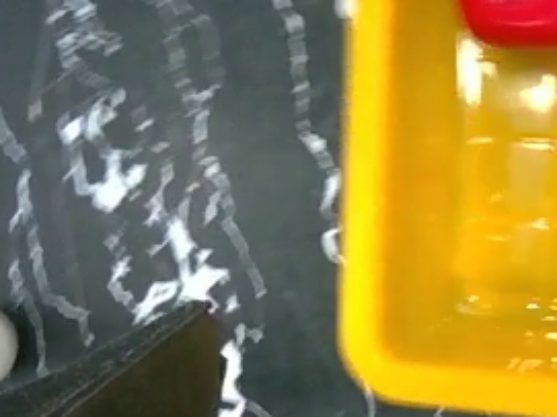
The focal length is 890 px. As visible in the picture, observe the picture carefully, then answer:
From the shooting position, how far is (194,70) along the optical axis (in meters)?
0.353

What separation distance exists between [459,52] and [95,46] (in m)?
0.153

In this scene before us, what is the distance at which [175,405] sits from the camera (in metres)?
0.132

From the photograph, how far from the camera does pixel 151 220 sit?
365 millimetres

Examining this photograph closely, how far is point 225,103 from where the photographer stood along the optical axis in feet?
1.139

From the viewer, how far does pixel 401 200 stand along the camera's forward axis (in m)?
0.262

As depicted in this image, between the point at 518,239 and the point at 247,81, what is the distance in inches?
4.67

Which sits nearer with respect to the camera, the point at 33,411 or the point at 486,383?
the point at 33,411

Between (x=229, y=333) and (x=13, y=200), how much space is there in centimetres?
11.1

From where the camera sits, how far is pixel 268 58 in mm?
337

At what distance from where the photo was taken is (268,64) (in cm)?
33.8

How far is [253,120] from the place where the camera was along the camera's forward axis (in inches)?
13.45

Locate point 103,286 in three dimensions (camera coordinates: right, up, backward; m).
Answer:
(-0.066, -0.031, -0.377)

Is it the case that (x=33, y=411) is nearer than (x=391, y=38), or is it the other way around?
(x=33, y=411)

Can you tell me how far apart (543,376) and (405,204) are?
6.6cm

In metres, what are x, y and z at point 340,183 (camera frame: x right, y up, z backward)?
(0.023, 0.009, -0.326)

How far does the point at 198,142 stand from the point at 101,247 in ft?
0.199

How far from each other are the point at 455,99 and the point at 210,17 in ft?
0.349

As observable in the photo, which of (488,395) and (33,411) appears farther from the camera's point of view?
(488,395)

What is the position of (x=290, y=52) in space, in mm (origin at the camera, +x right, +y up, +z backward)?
(6, 57, -333)

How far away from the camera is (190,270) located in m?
0.358
